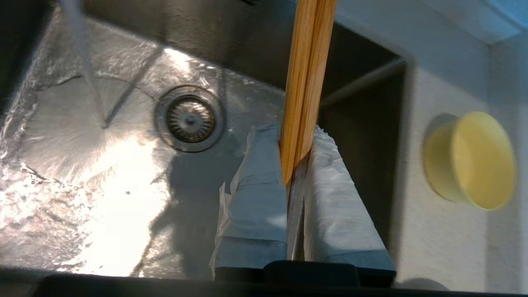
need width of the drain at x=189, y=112 4.5 inches, roughly.
